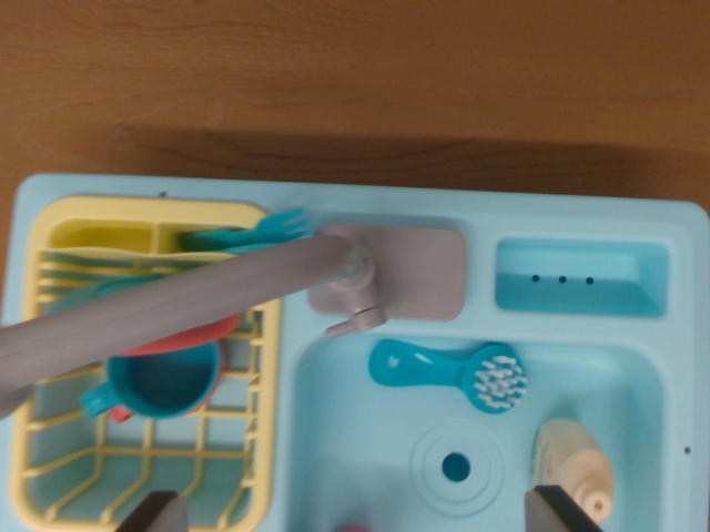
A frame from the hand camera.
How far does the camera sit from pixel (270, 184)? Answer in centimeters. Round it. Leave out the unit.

38

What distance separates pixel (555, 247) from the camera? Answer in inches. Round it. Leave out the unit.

16

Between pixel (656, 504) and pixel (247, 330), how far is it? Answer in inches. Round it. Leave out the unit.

10

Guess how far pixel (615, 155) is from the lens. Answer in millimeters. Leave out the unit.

467

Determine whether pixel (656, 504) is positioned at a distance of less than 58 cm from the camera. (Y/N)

Y.

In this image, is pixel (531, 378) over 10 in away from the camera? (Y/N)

Y.

